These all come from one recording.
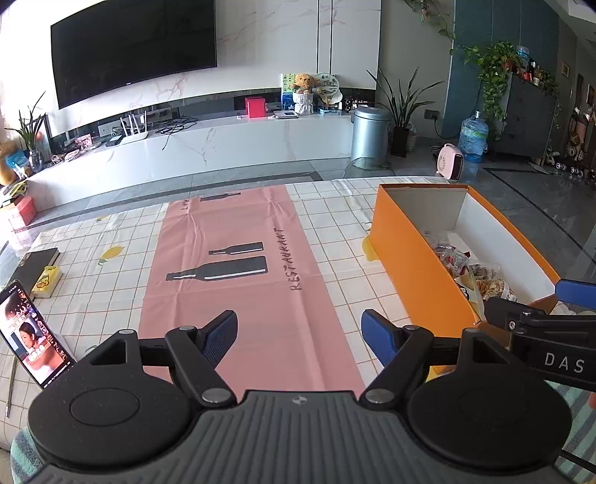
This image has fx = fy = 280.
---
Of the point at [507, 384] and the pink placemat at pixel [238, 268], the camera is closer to the point at [507, 384].
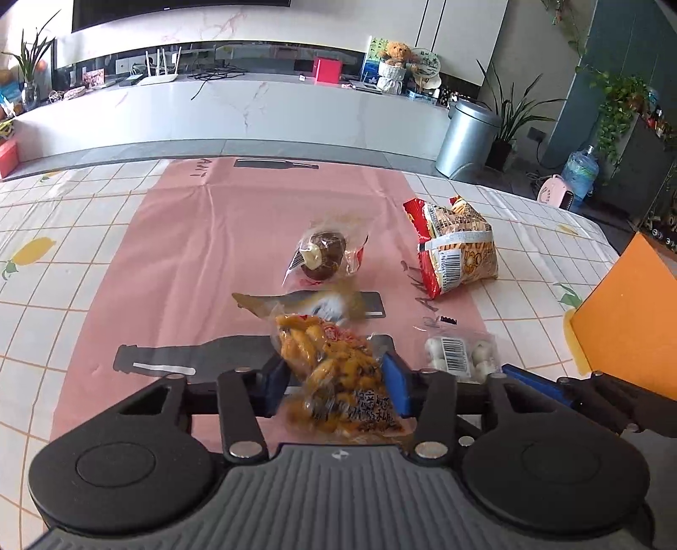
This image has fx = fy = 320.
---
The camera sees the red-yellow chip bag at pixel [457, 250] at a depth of 22.7 cm.
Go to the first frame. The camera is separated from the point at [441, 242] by 50.9 cm.
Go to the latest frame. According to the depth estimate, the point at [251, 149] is 131.1 cm from the camera.
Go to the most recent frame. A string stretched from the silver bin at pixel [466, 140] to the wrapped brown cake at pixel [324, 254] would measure 146.8 cm.
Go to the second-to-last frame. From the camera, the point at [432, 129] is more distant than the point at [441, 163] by 46.9 cm.
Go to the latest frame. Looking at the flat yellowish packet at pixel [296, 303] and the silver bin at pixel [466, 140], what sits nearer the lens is the flat yellowish packet.
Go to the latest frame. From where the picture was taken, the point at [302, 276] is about 23.0 cm away.
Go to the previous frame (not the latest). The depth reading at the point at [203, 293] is 41.3 cm.
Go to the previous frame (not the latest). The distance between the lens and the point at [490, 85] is 181.1 cm.
